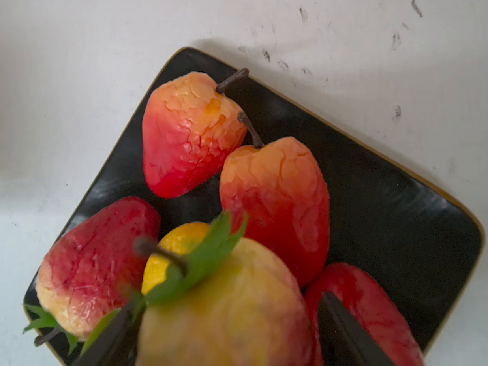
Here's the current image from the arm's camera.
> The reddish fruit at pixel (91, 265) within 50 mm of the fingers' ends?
no
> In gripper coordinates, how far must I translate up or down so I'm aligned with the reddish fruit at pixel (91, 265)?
down by 23 mm
